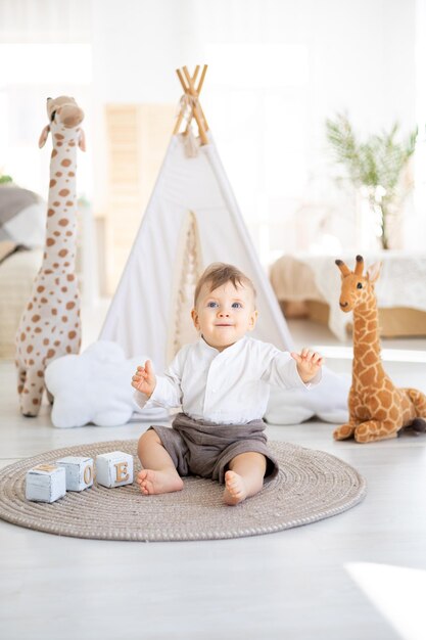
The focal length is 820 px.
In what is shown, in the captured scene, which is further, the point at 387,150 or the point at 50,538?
the point at 387,150

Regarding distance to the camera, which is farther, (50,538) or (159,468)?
(159,468)

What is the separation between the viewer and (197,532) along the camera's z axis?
1.57m

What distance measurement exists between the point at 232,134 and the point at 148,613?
6709mm

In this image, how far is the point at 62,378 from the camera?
2.63 m

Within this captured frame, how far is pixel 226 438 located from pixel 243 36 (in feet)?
20.7

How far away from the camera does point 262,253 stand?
7617 mm

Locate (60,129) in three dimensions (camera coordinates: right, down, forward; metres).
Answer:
(-0.52, -0.66, 2.84)

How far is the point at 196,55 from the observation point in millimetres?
7570

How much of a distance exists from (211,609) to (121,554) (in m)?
0.28

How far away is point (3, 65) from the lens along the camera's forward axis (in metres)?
7.32

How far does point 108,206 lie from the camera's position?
7617 mm

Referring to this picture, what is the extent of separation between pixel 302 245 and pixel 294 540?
6088 mm

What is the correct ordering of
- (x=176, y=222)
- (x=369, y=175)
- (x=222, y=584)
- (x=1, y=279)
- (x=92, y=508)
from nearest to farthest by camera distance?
(x=222, y=584), (x=92, y=508), (x=176, y=222), (x=1, y=279), (x=369, y=175)

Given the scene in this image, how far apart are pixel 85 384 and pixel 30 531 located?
3.35 ft

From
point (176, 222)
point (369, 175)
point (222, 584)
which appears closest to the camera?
point (222, 584)

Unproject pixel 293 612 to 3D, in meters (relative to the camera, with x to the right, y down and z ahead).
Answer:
(0.12, 0.45, 1.26)

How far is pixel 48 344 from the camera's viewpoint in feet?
9.17

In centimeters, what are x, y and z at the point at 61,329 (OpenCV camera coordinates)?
(-52, 3, 282)

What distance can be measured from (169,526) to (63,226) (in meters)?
1.51

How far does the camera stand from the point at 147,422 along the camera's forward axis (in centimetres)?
268

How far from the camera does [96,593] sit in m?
1.34
